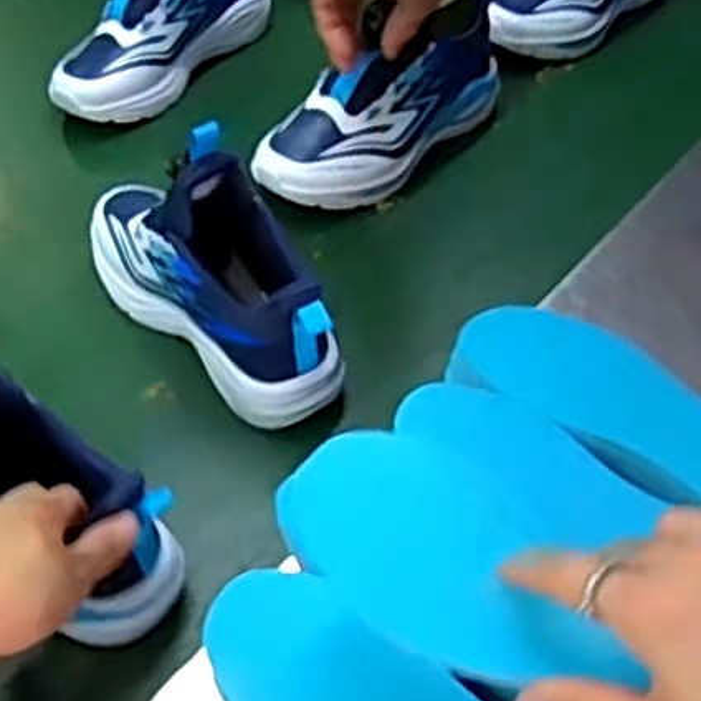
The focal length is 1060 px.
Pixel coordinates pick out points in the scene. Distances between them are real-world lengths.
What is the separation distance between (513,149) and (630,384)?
353mm

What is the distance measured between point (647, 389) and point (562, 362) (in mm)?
48

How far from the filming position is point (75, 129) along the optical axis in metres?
0.873

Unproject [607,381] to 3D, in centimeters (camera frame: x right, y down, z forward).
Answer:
(14.3, 1.8, 60.2)

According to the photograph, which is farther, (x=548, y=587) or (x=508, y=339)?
(x=508, y=339)

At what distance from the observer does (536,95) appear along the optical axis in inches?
36.16

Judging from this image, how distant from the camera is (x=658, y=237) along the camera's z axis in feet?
2.468

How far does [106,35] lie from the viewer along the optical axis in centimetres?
85.5

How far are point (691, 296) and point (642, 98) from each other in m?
0.290

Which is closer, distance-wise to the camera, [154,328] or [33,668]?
[33,668]

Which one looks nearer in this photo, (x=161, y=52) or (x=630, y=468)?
(x=630, y=468)

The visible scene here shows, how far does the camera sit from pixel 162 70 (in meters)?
0.872

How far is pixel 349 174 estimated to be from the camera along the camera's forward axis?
79.0cm

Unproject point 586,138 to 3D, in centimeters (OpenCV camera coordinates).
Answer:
(20.1, -18.1, 93.9)

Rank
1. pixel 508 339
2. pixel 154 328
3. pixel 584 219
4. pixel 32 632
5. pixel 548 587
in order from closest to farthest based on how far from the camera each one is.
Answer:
pixel 548 587 → pixel 32 632 → pixel 508 339 → pixel 154 328 → pixel 584 219

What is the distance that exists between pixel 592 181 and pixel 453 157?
0.136 m

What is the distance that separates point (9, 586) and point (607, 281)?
1.513ft

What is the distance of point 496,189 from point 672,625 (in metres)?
0.602

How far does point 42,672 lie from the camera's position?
0.558 m

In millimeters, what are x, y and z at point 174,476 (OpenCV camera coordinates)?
(-111, 80, 662)

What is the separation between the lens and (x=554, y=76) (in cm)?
92.7

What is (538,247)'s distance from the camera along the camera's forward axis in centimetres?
88.4

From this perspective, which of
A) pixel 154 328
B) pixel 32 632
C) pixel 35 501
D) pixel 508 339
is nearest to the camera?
pixel 32 632
